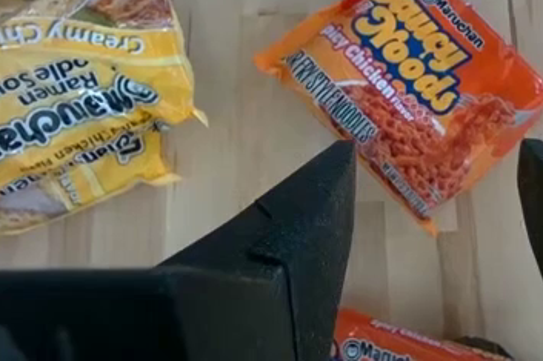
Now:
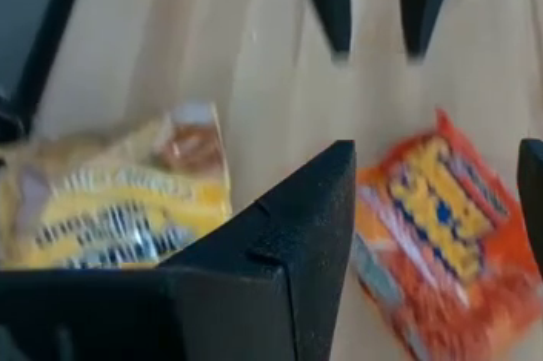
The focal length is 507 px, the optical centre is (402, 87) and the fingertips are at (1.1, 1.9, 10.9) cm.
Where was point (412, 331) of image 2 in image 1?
[388, 162]
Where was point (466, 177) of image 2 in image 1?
[436, 7]
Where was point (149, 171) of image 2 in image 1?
[87, 25]
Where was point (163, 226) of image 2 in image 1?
[113, 80]
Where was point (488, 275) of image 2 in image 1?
[464, 105]
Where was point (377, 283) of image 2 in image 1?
[349, 120]
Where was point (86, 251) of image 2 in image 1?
[32, 109]
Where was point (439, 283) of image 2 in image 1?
[413, 115]
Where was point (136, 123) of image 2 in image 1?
out of view
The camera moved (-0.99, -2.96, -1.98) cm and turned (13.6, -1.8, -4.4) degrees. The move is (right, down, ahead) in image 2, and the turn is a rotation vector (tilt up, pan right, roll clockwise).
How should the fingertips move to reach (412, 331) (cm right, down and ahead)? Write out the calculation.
Match in image 1: (388, 162)
Lens distortion: small
Corrected for the turn = (388, 162) rotated by (-13.6, 1.8, 4.4) degrees = (393, 291)
Shift in y = 291 − 331 = -40 px
Pixels from centre = 291 − 87 = 204 px
Depth = (focal length × move down − pixels from centre × move ahead) ÷ shift = (507 × (-2.96) − 204 × (-1.98)) ÷ (-40) = (-1500.72 − (-403.92)) ÷ (-40) = -1096.8 ÷ (-40) = 27.4 cm
Right of the camera = (x − centre x) × depth ÷ focal length = (412 − 402) × 27.4 ÷ 507 = 0.5 cm
Down from the camera = (y − centre y) × depth ÷ focal length = (331 − 87) × 27.4 ÷ 507 = 13.2 cm
From the fingertips = (right, down, depth) − fingertips = (0.5, 13.2, 27.4) − (1.1, 1.9, 10.9) = (-0.6, 11.3, 16.5) cm
Would closing now pinch that exact spot? no
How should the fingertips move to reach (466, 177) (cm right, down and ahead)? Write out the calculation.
Match in image 1: (436, 7)
Lens distortion: small
Corrected for the turn = (436, 7) rotated by (-13.6, 1.8, 4.4) degrees = (453, 131)
Shift in y = 131 − 177 = -46 px
Pixels from centre = 131 − 87 = 44 px
Depth = (focal length × move down − pixels from centre × move ahead) ÷ shift = (507 × (-2.96) − 44 × (-1.98)) ÷ (-46) = (-1500.72 − (-87.12)) ÷ (-46) = -1413.6 ÷ (-46) = 30.7 cm
Right of the camera = (x − centre x) × depth ÷ focal length = (466 − 402) × 30.7 ÷ 507 = 3.9 cm
Down from the camera = (y − centre y) × depth ÷ focal length = (177 − 87) × 30.7 ÷ 507 = 5.4 cm
From the fingertips = (right, down, depth) − fingertips = (3.9, 5.4, 30.7) − (1.1, 1.9, 10.9) = (2.8, 3.5, 19.8) cm
Would closing now pinch that exact spot? no
